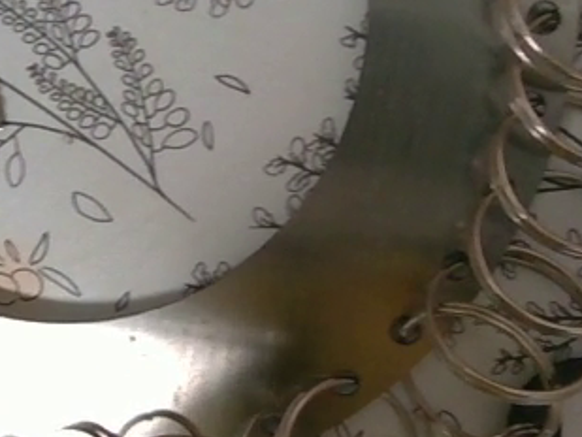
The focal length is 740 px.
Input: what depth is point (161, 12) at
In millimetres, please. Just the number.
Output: 101
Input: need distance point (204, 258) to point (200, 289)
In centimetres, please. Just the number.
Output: 0.5
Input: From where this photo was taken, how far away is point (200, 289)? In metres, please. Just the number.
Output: 0.107
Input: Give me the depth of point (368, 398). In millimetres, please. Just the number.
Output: 106
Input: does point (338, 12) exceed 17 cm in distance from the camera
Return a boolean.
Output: false
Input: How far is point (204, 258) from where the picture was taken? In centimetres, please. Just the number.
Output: 10.6
